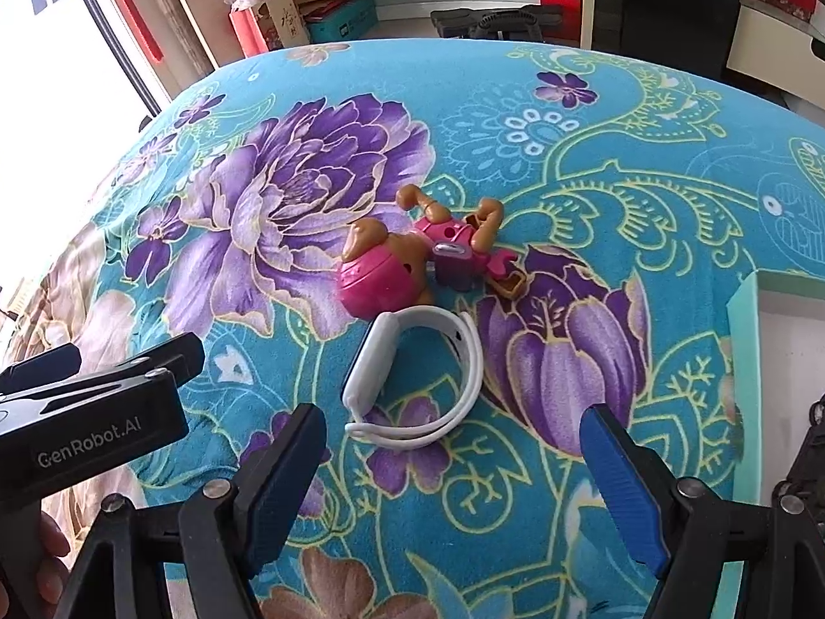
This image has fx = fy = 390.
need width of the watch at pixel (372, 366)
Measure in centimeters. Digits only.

4.7

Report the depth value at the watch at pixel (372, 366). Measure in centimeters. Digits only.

13.4

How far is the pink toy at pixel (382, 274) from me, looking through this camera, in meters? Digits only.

0.147

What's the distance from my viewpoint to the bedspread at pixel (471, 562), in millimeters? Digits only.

122

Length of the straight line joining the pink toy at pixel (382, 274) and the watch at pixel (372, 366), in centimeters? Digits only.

3.6

